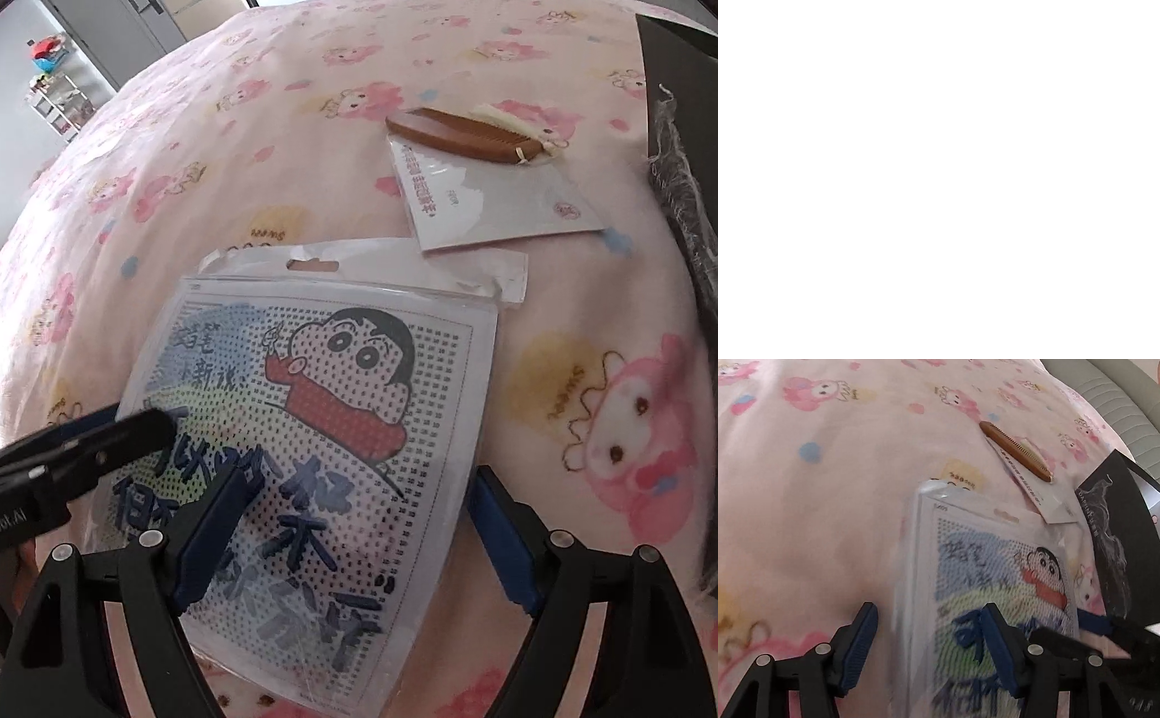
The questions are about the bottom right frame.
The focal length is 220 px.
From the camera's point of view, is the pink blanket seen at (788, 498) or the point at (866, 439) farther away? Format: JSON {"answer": "point at (866, 439)"}
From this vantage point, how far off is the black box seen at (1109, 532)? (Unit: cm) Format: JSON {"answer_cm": 23.6}
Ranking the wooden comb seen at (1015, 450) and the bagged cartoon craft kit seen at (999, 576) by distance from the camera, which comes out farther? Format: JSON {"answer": "wooden comb"}
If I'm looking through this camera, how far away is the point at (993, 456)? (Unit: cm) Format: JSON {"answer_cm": 22.7}
